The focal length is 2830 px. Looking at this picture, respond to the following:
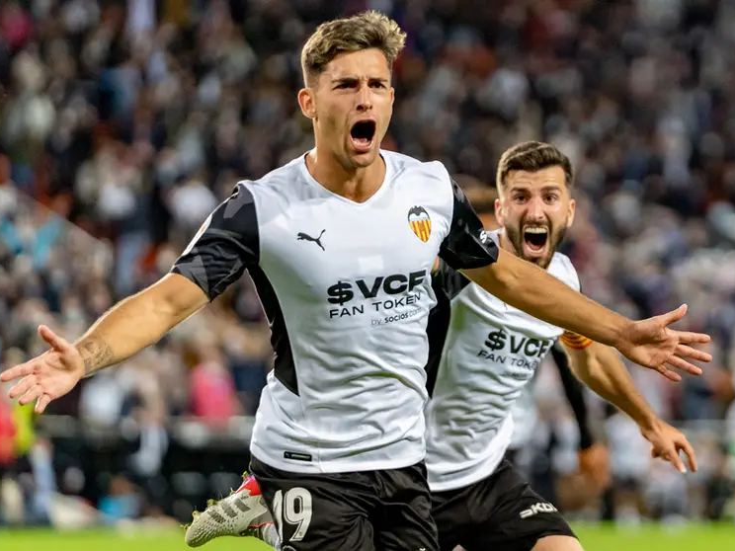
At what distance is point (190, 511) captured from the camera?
99.7 ft

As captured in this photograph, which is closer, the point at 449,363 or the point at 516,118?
the point at 449,363

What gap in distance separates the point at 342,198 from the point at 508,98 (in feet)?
115

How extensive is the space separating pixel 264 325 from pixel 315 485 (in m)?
24.1

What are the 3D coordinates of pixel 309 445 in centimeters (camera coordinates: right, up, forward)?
(-22, -65, 1078)

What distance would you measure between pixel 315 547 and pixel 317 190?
1.36 meters

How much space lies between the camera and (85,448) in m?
29.8

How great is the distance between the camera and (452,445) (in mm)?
13638

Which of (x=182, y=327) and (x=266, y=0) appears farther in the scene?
(x=266, y=0)

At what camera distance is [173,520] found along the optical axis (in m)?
30.1

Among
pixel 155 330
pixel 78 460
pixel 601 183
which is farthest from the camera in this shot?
pixel 601 183

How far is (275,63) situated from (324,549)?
34.0m

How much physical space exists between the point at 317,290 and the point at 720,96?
38073 millimetres

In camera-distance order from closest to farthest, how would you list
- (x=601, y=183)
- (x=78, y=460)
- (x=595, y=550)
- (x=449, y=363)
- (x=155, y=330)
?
(x=155, y=330) → (x=449, y=363) → (x=595, y=550) → (x=78, y=460) → (x=601, y=183)

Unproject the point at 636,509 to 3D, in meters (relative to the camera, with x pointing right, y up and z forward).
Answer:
(3.07, -2.66, 32.23)

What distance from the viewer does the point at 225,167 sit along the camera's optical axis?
40.4 metres

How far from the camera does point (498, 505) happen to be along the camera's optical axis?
44.4 feet

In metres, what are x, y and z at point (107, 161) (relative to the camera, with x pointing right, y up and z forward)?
(-3.54, 1.55, 38.46)

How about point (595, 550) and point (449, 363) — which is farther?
point (595, 550)

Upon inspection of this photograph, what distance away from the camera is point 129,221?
122 feet

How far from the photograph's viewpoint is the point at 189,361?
3217 centimetres

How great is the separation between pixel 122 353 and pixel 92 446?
20.5 metres

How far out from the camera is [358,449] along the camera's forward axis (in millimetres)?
10766
